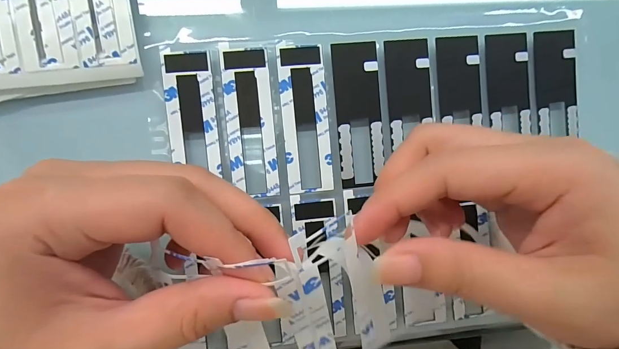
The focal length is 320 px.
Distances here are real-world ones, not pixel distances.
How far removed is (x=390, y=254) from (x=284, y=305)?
0.136 ft

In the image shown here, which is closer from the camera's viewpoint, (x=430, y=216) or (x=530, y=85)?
(x=430, y=216)

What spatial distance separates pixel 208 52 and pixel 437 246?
0.16 meters

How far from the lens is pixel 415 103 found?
41.4cm

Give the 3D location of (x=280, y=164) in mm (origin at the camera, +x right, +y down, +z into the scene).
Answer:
(-17, -6, 193)

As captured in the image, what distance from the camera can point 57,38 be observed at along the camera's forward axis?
174mm

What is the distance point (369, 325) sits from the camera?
150mm

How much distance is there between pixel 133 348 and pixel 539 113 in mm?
246

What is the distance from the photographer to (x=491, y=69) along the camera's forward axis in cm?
20.2

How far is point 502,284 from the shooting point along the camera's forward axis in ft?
0.34

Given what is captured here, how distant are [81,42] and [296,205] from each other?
146 millimetres

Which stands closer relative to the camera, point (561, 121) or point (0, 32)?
point (0, 32)

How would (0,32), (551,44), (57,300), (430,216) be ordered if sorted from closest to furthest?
1. (57,300)
2. (430,216)
3. (0,32)
4. (551,44)

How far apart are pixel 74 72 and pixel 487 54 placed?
242 millimetres

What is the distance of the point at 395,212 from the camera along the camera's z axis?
4.83 inches

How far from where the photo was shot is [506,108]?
20.3cm

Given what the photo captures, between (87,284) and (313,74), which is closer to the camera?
(87,284)

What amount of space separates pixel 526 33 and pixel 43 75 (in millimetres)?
283

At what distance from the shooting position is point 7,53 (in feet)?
0.56

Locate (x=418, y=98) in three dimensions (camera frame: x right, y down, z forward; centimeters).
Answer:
(14.0, -9.8, 41.2)

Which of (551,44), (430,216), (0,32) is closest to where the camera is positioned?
(430,216)

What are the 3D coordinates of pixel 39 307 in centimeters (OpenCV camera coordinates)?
(-7.9, 3.9, 9.5)

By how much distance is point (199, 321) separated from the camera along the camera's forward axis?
0.10 metres
